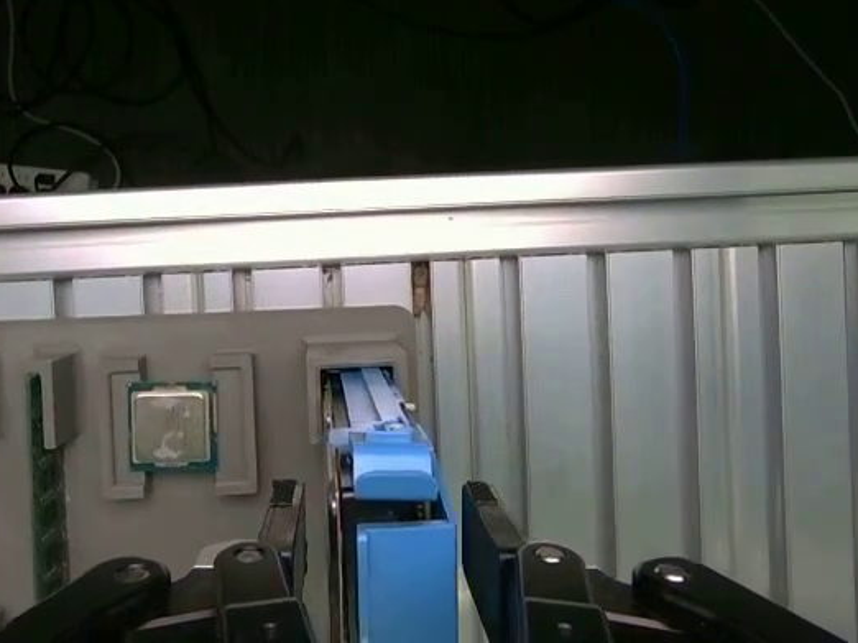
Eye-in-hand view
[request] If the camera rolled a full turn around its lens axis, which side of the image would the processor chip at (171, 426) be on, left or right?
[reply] left
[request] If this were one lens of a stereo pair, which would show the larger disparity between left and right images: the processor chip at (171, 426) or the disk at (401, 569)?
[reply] the disk
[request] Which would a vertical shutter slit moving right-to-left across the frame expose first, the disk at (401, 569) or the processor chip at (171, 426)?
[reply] the disk
